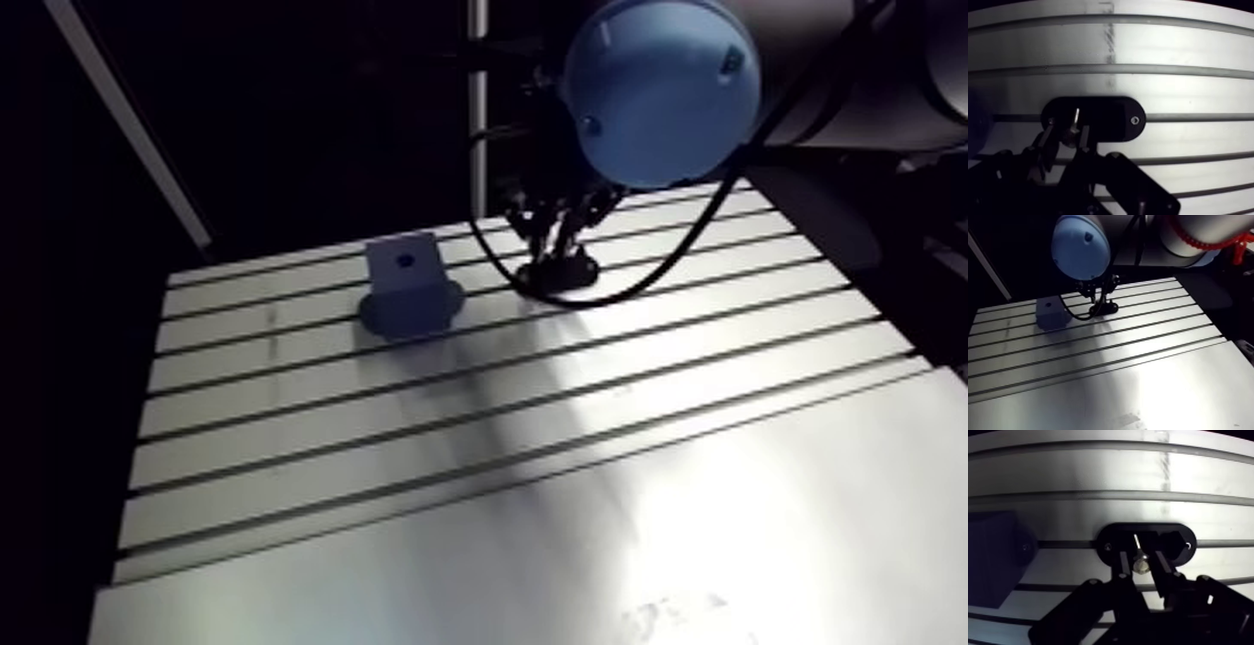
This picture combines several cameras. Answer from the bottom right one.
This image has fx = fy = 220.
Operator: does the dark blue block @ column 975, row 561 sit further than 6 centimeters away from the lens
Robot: Yes
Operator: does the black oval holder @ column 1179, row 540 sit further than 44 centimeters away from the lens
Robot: No
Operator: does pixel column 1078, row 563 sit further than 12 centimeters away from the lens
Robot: Yes
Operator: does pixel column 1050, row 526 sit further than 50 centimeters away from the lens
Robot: No
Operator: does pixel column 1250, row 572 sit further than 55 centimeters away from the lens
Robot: No
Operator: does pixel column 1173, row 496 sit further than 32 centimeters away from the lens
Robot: No
